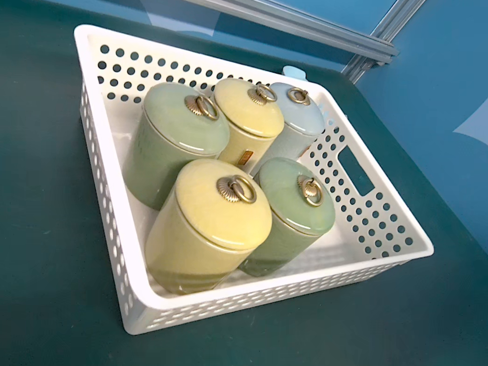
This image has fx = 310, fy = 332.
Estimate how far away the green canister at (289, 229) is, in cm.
25.8
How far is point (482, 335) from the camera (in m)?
0.427
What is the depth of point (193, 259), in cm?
22.5
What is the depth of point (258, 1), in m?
0.505
